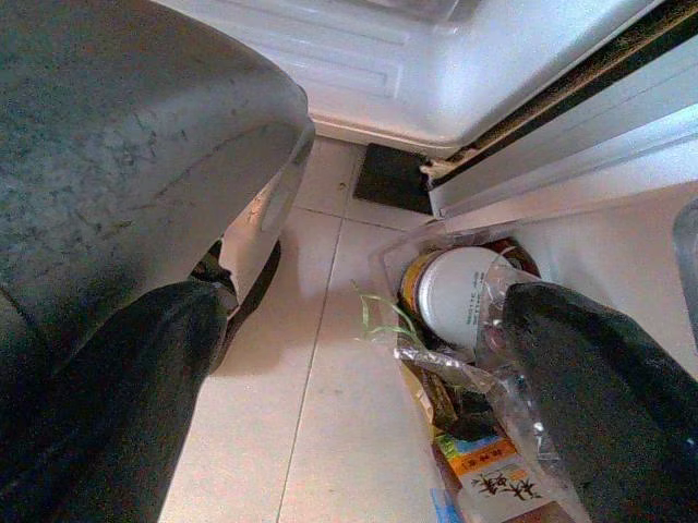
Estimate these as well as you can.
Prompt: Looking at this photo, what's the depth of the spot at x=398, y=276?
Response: 415mm

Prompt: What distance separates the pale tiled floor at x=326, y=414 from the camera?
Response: 570mm

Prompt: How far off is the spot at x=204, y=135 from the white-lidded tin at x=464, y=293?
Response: 284mm

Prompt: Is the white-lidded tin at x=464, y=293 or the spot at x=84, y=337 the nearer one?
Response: the spot at x=84, y=337

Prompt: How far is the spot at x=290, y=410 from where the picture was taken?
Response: 568mm

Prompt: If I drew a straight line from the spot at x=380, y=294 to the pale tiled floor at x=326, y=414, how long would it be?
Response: 244mm

